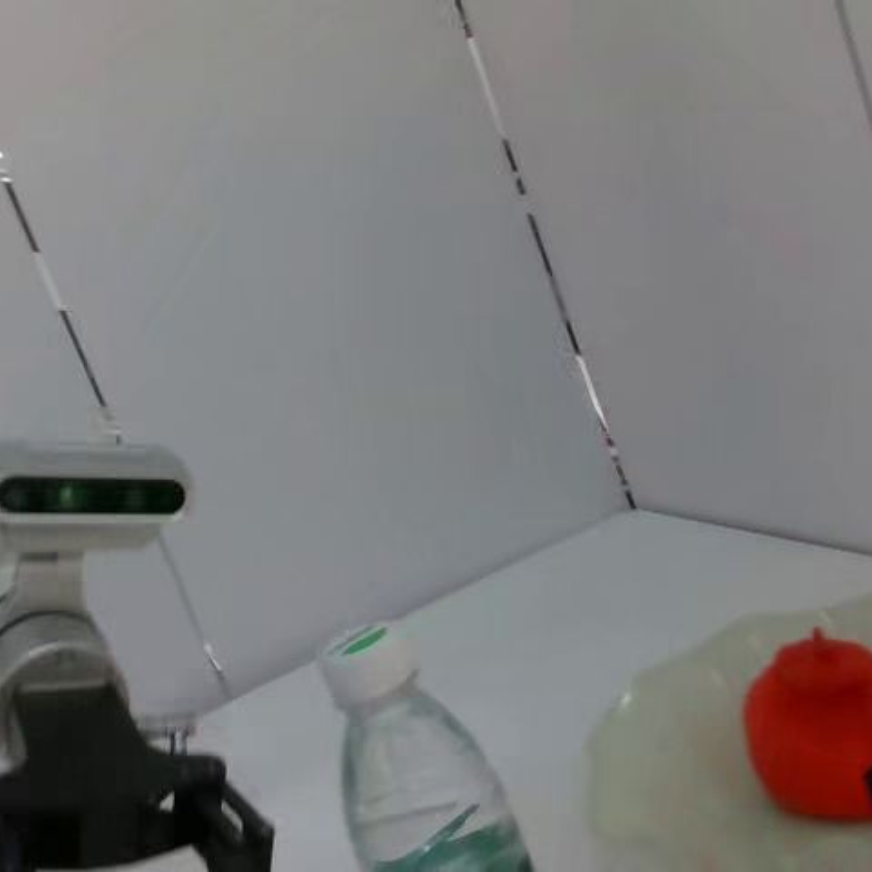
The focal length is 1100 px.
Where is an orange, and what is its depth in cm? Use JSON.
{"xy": [827, 723], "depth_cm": 47.5}
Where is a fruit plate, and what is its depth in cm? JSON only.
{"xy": [676, 772], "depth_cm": 52.4}
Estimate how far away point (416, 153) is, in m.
0.938
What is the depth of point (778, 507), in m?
0.808
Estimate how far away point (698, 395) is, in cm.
84.3
